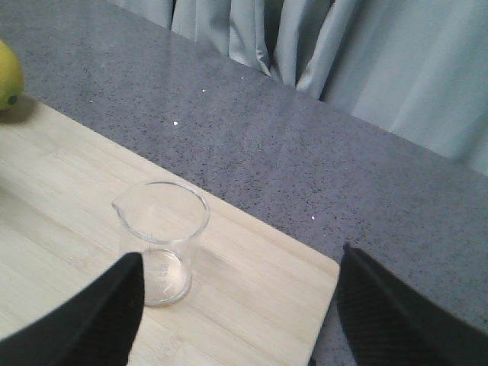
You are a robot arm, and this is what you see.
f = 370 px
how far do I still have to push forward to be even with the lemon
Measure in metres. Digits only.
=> 0.224
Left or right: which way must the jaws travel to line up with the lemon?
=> left
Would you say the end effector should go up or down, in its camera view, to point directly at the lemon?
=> up
